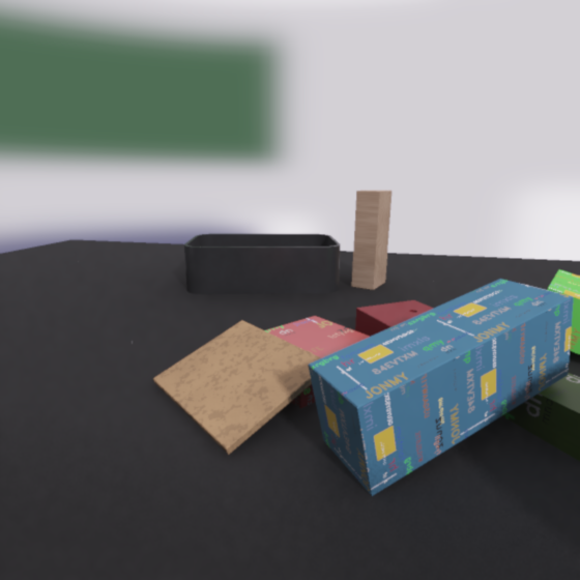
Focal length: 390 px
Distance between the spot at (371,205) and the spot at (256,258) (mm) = 149
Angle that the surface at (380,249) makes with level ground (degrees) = 90
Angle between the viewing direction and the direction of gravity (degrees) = 74
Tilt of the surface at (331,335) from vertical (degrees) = 90
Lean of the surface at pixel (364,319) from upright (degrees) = 1
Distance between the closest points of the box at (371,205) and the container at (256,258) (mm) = 18
